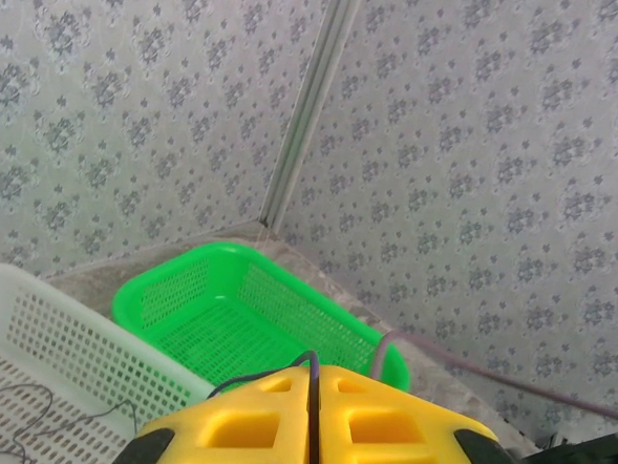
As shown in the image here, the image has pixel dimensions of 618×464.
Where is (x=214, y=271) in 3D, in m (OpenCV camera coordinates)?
(-0.157, 0.065, 0.686)

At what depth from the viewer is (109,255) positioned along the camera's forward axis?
28.42 inches

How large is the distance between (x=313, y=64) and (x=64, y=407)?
71.8cm

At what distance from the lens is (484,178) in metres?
0.713

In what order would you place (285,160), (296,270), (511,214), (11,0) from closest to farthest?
(11,0) → (511,214) → (296,270) → (285,160)

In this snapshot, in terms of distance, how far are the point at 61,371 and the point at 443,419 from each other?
21.65 inches

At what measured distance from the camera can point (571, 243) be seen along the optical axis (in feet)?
2.138

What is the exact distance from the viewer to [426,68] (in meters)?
0.732

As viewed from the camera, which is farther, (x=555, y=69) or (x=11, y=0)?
(x=555, y=69)

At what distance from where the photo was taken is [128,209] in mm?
699

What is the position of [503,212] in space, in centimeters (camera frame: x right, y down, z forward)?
(33.3, -3.3, 70.5)

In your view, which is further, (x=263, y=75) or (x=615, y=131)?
(x=263, y=75)

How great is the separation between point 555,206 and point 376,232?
0.335m

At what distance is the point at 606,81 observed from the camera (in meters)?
0.582

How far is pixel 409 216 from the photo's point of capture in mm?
813

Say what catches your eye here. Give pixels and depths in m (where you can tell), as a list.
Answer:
- green basket (230, 317): 0.680 m
- dark purple cable (314, 367)

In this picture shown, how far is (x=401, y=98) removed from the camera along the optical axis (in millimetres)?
772

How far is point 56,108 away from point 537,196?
71.9 centimetres
